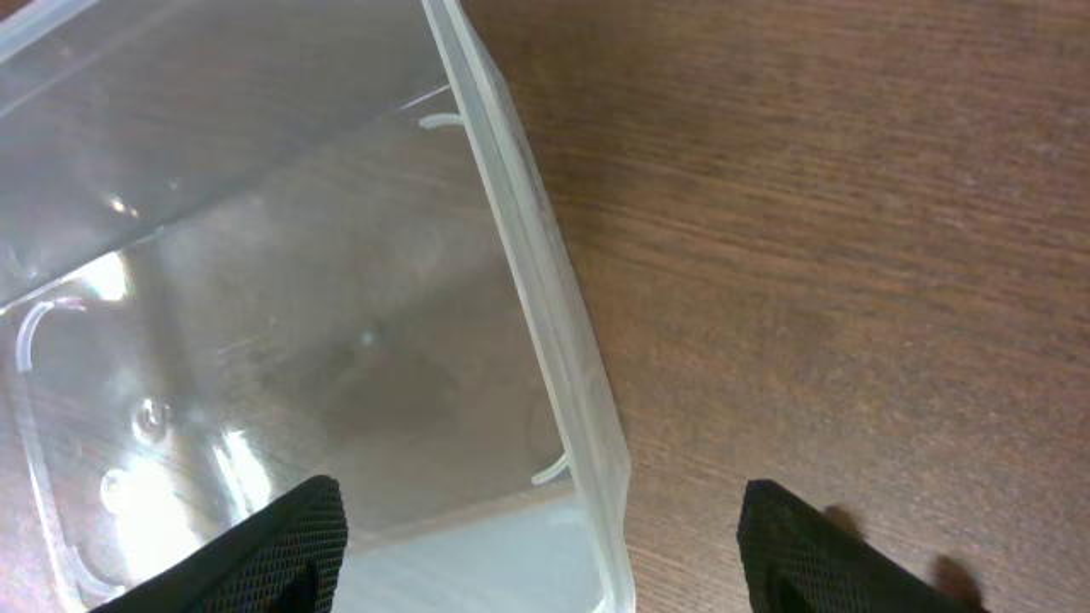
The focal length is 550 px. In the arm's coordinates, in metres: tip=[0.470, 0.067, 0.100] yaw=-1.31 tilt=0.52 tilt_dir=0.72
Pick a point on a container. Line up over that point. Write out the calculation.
Container: pixel (293, 314)
Where the gripper would land: (615, 411)
Gap right in the picture ≈ -0.137 m
Gap up in the picture ≈ 0.036 m
Picture right, in the arm's axes = (cos(yaw), sin(yaw)) = (cos(-1.31), sin(-1.31)) = (0.258, -0.966)
Picture up, in the arm's axes = (-sin(yaw), cos(yaw)) = (0.966, 0.258)
Move = gap right × picture right + gap up × picture up = -0.137 × (0.258, -0.966) + 0.036 × (0.966, 0.258) = (-0.001, 0.142) m
Goal = tip + move = (0.470, 0.067) + (-0.001, 0.142) = (0.469, 0.209) m
Distance to move = √((-0.001)² + 0.142²) = 0.142 m
Lined up before the move (within 0.02 m)? 0.142 ≥ 0.02, so no
